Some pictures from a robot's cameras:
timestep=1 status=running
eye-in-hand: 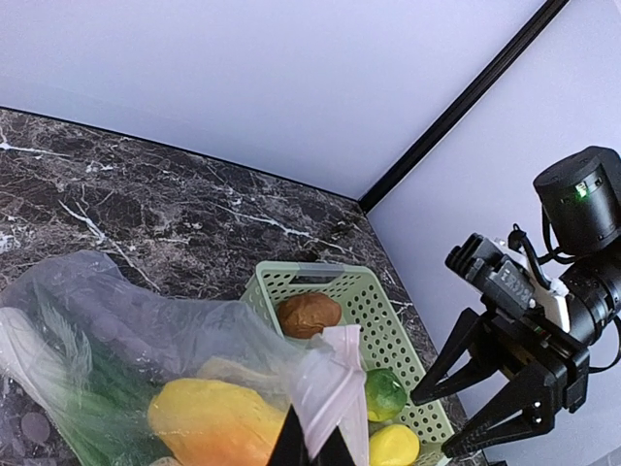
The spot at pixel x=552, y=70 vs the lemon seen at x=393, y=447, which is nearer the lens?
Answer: lemon seen at x=393, y=447
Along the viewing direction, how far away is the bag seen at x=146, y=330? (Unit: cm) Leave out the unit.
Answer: 29.5
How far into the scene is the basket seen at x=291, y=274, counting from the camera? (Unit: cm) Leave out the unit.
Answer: 39.0
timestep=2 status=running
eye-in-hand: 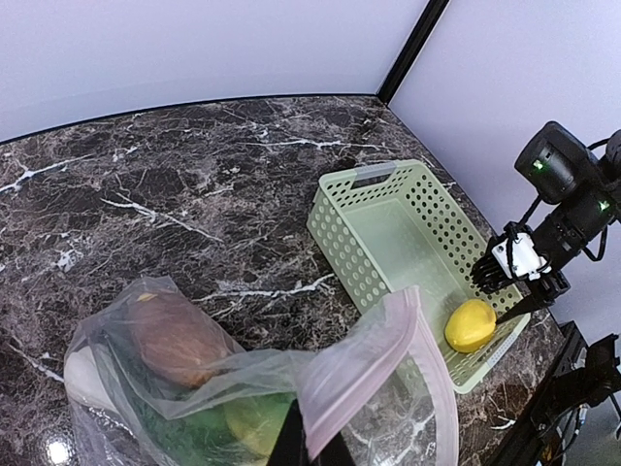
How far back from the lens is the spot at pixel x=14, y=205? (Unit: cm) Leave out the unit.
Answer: 31.7
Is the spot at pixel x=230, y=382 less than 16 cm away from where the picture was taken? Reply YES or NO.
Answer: NO
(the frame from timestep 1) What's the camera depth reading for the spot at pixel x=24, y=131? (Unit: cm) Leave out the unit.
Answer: 34.5
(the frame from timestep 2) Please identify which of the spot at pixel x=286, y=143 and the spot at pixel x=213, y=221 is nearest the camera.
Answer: spot at pixel x=213, y=221
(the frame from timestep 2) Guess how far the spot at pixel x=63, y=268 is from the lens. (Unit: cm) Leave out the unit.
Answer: 30.5
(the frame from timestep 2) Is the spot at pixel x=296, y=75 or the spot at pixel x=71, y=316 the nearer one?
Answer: spot at pixel x=71, y=316
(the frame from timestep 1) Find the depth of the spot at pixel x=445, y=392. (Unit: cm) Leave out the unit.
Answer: 21.6
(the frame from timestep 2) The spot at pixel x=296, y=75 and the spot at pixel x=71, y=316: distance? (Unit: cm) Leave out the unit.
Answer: 58.7
